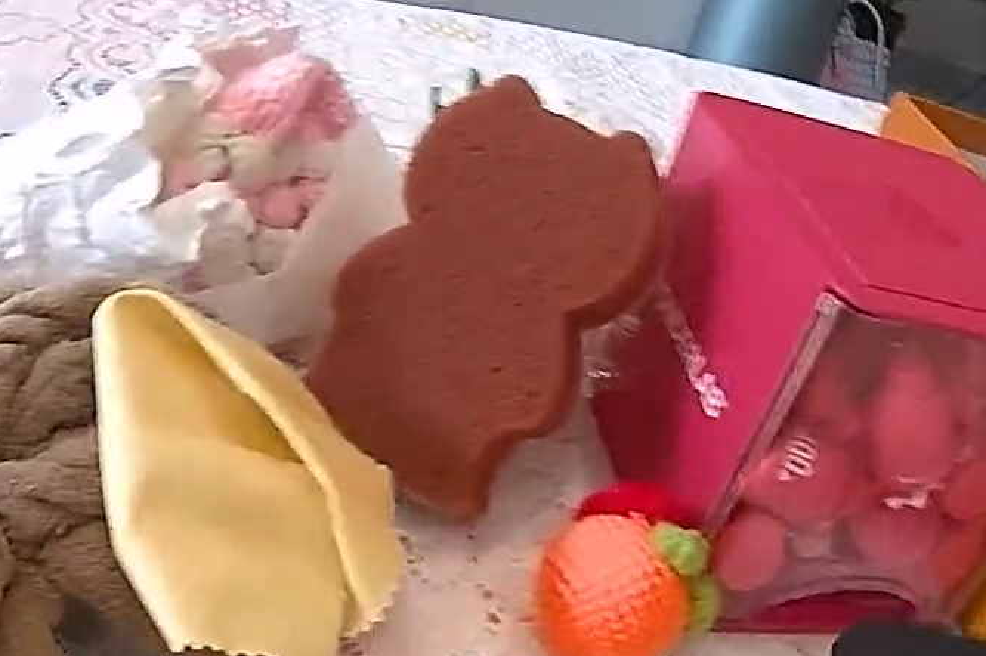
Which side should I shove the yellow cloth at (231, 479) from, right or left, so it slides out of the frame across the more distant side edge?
left
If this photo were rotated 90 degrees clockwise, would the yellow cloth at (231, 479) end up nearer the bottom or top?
top
